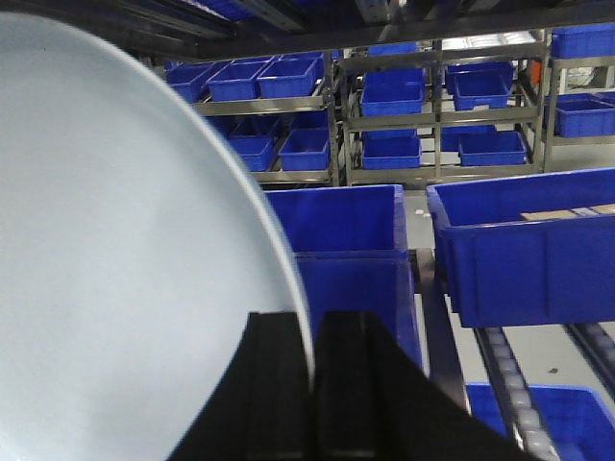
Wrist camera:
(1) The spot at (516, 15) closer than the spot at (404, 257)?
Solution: No
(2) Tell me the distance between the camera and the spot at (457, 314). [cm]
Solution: 78.7 centimeters
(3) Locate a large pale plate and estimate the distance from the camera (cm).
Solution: (116, 260), 14.7 centimeters
